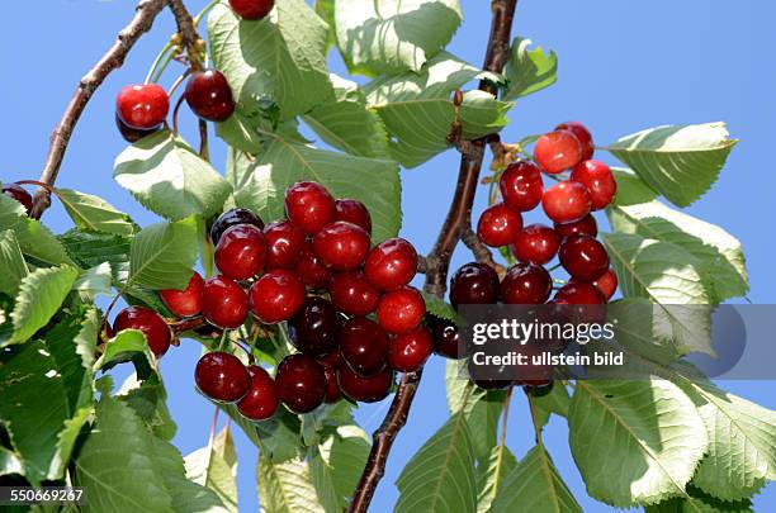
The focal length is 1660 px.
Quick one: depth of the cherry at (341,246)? 0.630m
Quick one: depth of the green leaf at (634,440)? 0.702m
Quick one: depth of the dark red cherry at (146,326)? 0.615m
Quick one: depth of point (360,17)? 0.800m
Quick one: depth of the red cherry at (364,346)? 0.642m
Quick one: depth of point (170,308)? 0.644m
